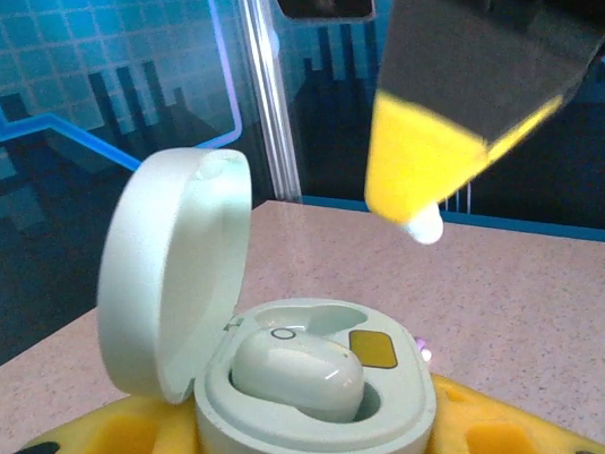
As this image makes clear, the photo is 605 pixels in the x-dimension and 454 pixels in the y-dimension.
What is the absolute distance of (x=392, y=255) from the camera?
2.023 ft

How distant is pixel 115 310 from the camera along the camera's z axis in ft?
0.175

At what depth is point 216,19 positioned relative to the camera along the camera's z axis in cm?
73.2

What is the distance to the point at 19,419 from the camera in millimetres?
442

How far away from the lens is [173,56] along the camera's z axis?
67.9 cm

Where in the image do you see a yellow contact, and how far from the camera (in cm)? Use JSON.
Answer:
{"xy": [373, 349], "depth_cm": 7.9}

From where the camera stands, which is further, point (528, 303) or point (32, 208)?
point (32, 208)

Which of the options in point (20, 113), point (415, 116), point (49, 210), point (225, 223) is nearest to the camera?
point (225, 223)

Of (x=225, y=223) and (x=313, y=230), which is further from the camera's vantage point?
(x=313, y=230)

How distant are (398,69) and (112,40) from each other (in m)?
0.595

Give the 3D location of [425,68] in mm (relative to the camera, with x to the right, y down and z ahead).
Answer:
(34, -43, 121)

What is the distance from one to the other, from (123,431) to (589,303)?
1.690 ft

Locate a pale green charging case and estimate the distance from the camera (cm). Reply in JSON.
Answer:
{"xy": [314, 422], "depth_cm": 5.7}

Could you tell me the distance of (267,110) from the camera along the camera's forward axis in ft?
2.720

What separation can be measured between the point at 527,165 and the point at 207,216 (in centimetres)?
64.2

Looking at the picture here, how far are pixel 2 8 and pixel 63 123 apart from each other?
13.4cm

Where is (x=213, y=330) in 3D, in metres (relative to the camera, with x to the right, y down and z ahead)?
(-0.018, 0.021, 0.088)

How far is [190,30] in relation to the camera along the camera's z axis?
27.41 inches

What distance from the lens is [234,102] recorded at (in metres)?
0.789
